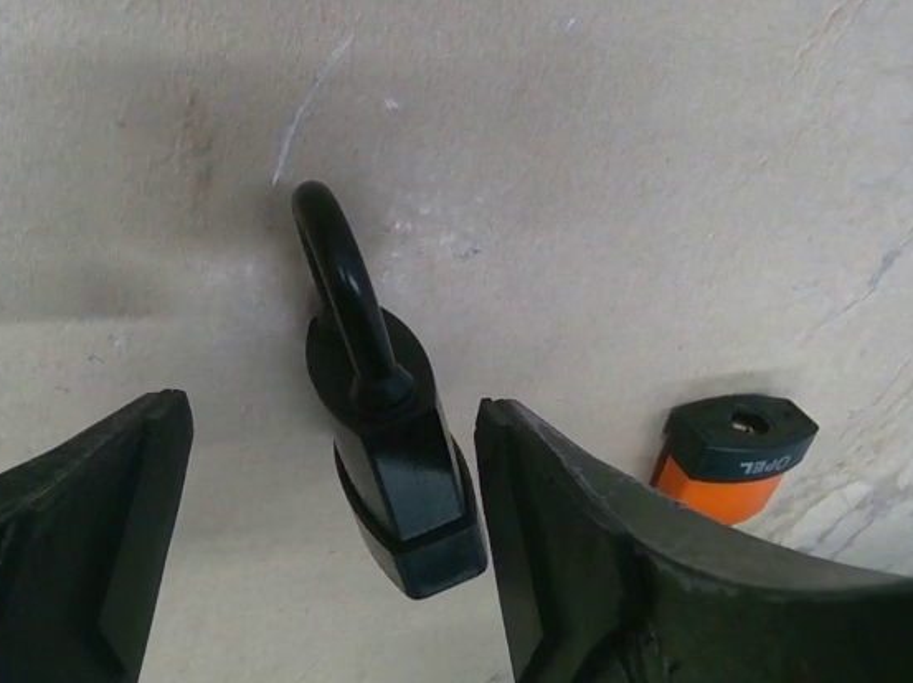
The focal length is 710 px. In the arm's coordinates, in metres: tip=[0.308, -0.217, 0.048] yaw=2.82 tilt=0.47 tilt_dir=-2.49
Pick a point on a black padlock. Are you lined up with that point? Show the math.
Black padlock: pixel (400, 461)
Where the gripper would land: (331, 409)
Gap right in the image ≈ 0.011 m
Gap up in the image ≈ -0.005 m
Image right, in the arm's axes = (cos(yaw), sin(yaw)) = (cos(2.82), sin(2.82)) = (-0.949, 0.316)
Image up, in the arm's axes = (-sin(yaw), cos(yaw)) = (-0.316, -0.949)
Move = gap right × image right + gap up × image up = 0.011 × (-0.949, 0.316) + (-0.005) × (-0.316, -0.949) = (-0.009, 0.008) m
Target = tip + move = (0.308, -0.217) + (-0.009, 0.008) = (0.299, -0.209) m
Length of the move = √((-0.009)² + 0.008²) = 0.012 m
Lined up (within 0.02 m)? 0.012 < 0.02, so yes
